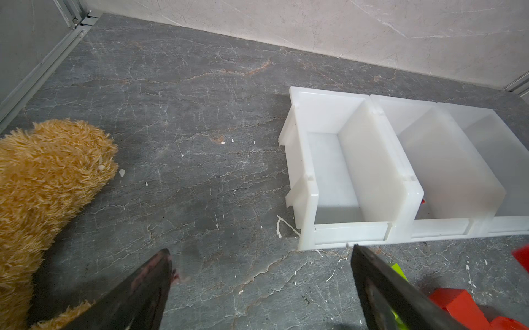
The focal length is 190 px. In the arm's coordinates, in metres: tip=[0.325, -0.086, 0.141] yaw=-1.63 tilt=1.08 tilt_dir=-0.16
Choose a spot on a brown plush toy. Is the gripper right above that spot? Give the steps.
Brown plush toy: pixel (57, 165)
Spot straight below the gripper: (243, 279)
Offset right in the image ≈ -0.155 m
Offset up in the image ≈ 0.066 m
Image right, in the arm's axes = (cos(yaw), sin(yaw)) = (cos(-1.63), sin(-1.63)) = (-0.059, -0.998)
Image up, in the arm's axes = (-sin(yaw), cos(yaw)) = (0.998, -0.059)
Move = offset right × image right + offset up × image up = -0.155 × (-0.059, -0.998) + 0.066 × (0.998, -0.059) = (0.075, 0.151) m
Target = tip + move = (0.325, -0.086) + (0.075, 0.151) = (0.400, 0.065) m
Length of the move = √(0.075² + 0.151²) = 0.169 m
Lined up (within 0.02 m)? 0.169 ≥ 0.02, so no
